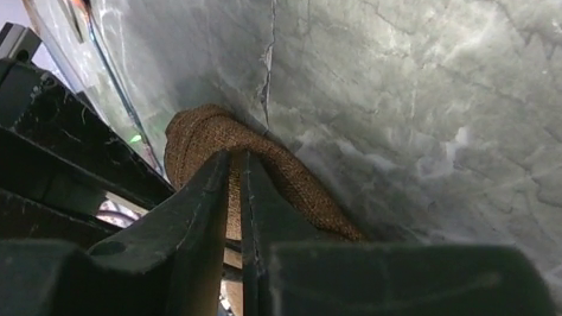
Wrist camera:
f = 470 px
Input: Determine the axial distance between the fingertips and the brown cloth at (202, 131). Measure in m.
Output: 0.018 m forward.
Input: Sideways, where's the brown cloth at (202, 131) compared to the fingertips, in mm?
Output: Roughly 12 mm to the left.
